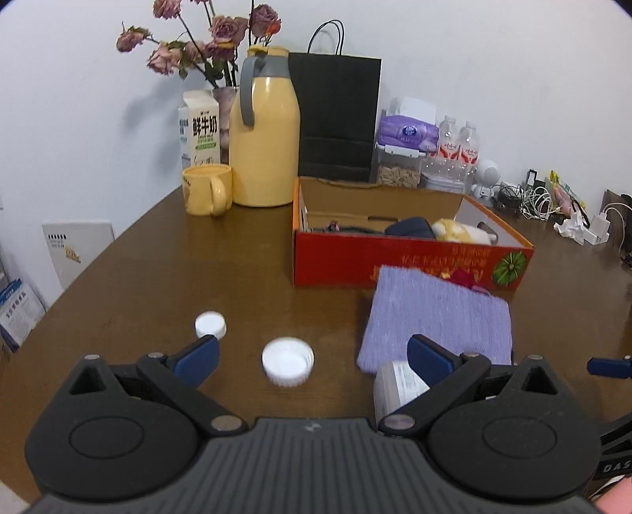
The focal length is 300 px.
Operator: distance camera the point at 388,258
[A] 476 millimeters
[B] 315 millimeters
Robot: [B]
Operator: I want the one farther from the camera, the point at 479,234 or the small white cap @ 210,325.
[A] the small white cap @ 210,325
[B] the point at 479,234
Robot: [B]
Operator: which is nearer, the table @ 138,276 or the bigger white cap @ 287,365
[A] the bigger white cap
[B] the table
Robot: [A]
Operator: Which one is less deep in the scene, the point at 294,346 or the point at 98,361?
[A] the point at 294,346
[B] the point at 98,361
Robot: [B]
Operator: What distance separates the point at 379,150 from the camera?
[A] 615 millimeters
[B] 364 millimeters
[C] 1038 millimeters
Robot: [A]
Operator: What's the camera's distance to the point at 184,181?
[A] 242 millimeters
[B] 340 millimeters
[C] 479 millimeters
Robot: [C]
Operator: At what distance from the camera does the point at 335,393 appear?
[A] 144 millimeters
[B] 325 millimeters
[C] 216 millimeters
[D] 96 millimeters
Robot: [C]
